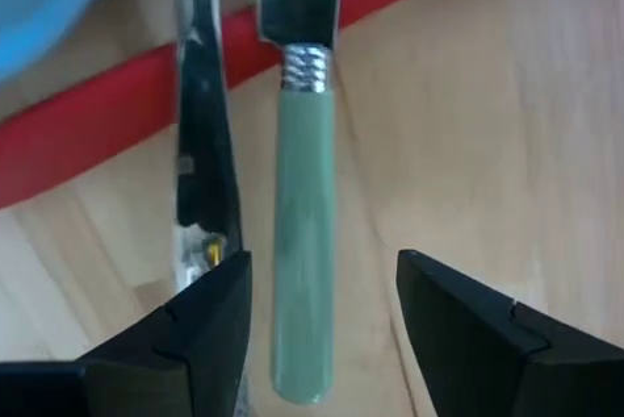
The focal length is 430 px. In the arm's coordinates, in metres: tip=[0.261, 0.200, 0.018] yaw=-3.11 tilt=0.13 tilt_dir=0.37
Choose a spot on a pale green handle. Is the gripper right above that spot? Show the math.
Pale green handle: pixel (305, 188)
Where the gripper would land: (335, 270)
Gap right in the image ≈ -0.008 m
Gap up in the image ≈ 0.022 m
Image right, in the arm's axes = (cos(yaw), sin(yaw)) = (cos(-3.11), sin(-3.11)) = (-1.000, -0.032)
Image up, in the arm's axes = (-sin(yaw), cos(yaw)) = (0.032, -1.000)
Move = gap right * image right + gap up * image up = -0.008 * (-1.000, -0.032) + 0.022 * (0.032, -1.000) = (0.009, -0.022) m
New position = tip + move = (0.261, 0.200) + (0.009, -0.022) = (0.270, 0.178) m
Distance to move = sqrt(0.009^2 + (-0.022)^2) = 0.024 m
Lined up (within 0.02 m)? 0.024 >= 0.02, so no
